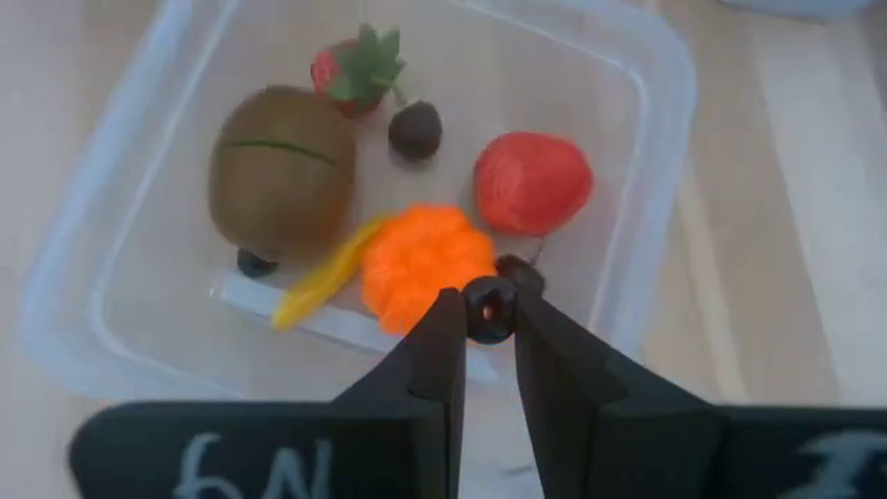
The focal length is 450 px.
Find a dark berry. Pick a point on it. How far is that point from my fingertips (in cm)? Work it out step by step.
Where the fingertips would meet: at (486, 324), depth ~ 10.9 cm
Dark berry: at (415, 130), depth ~ 20.2 cm
Ahead = object depth - fingertip depth = 20.2 - 10.9 = 9.3 cm
Right of the fingertips ~ -2.3 cm
Down from the fingertips ~ -7.1 cm
Straight-line distance = sqrt(ahead**2 + right**2 + down**2) = sqrt(9.3**2 + (-2.3)**2 + (-7.1)**2) = 11.9 cm
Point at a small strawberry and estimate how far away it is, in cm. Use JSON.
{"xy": [352, 69], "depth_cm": 19.2}
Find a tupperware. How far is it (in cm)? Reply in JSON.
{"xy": [652, 83], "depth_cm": 26.1}
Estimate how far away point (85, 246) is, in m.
0.200
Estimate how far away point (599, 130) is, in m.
0.248
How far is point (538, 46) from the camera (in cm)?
25.8
